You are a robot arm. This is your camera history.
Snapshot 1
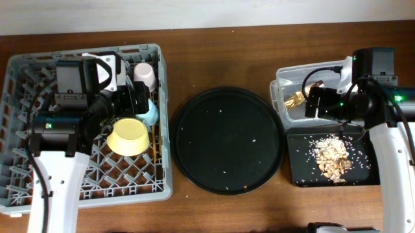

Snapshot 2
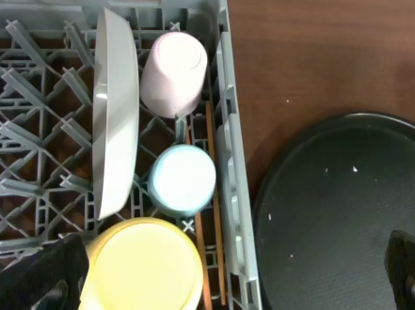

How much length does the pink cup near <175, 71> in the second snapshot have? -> 9.9 cm
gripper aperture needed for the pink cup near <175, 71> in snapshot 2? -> 6.3 cm
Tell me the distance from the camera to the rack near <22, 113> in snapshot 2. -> 35.7 cm
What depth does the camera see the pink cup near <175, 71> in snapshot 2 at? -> 30.4 cm
